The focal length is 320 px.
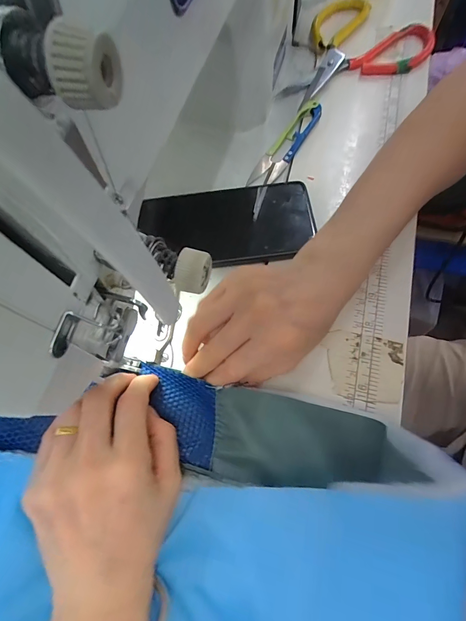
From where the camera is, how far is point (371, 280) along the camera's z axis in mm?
273

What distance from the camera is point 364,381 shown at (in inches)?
9.66

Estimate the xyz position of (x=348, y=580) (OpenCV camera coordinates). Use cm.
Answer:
(6.0, 14.1, 16.8)

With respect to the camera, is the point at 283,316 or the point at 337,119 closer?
the point at 283,316

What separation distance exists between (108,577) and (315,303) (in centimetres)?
19.8

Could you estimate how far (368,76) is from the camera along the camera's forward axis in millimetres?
358

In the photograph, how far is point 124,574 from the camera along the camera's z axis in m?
0.17

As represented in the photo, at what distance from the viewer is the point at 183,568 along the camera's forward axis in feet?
0.64

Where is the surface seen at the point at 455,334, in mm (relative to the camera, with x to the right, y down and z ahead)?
(561, 60, 809)

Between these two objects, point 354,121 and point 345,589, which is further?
point 354,121

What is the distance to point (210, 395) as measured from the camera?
23.1 cm

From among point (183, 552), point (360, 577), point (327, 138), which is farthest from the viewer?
point (327, 138)

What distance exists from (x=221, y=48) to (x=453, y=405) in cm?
44.6

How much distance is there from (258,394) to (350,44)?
478mm

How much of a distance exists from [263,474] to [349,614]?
79 millimetres

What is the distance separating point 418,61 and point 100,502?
516mm

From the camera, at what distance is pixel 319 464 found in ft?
0.71

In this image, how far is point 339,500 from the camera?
176 mm

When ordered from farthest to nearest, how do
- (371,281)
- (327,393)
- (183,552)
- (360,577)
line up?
(371,281) > (327,393) > (183,552) > (360,577)

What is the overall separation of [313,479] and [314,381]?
68 millimetres

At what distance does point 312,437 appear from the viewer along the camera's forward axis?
0.22 metres

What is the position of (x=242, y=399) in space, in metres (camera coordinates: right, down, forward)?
(0.007, 0.063, 0.228)

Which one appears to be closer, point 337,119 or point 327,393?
point 327,393
